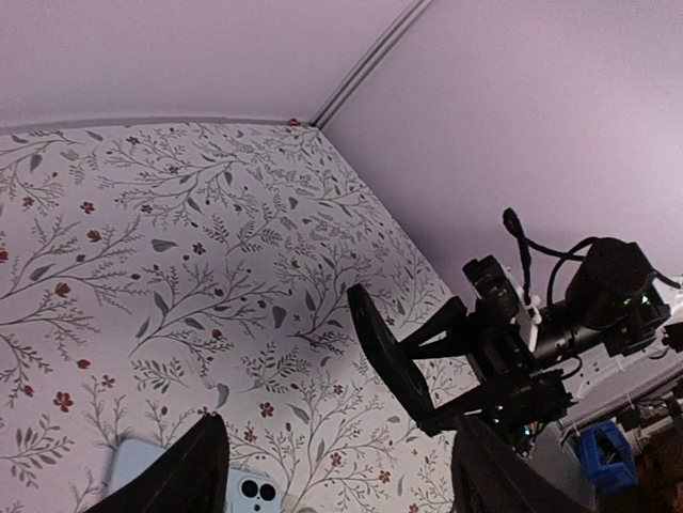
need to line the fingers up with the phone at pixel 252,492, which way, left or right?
left
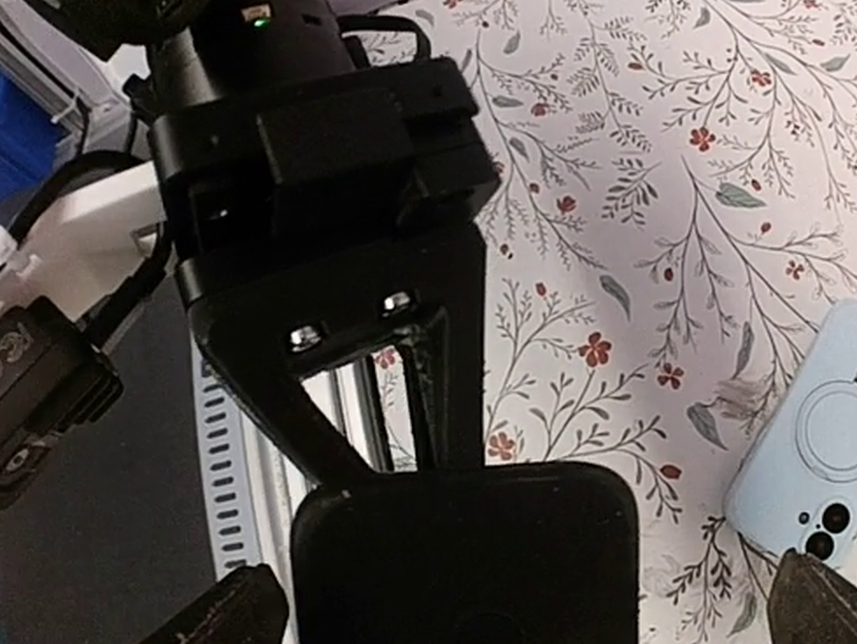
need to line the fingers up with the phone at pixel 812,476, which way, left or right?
right
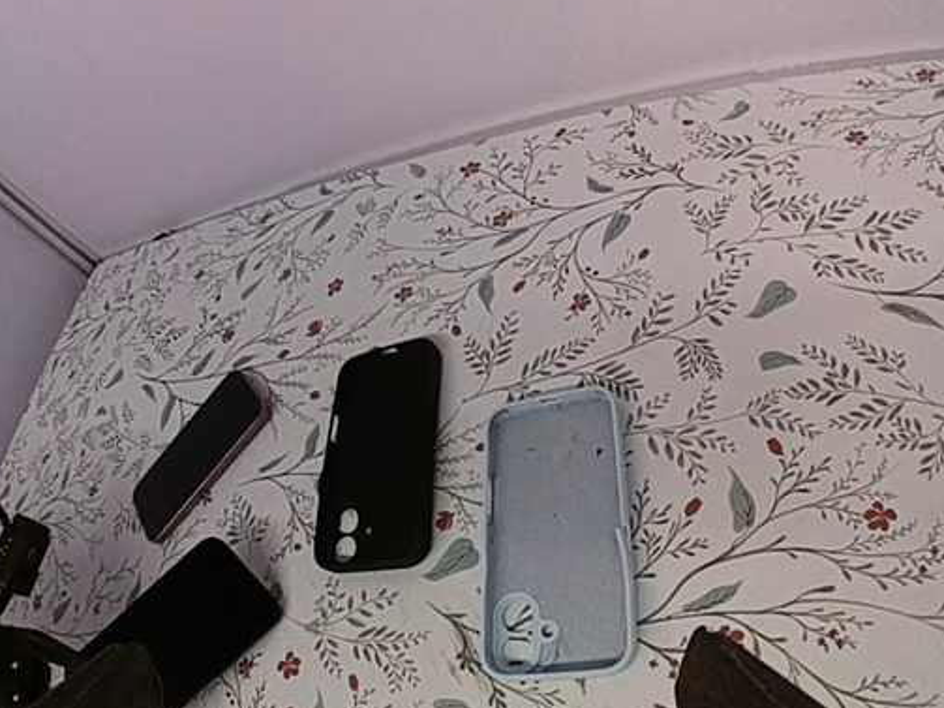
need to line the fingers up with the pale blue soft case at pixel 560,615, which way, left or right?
right
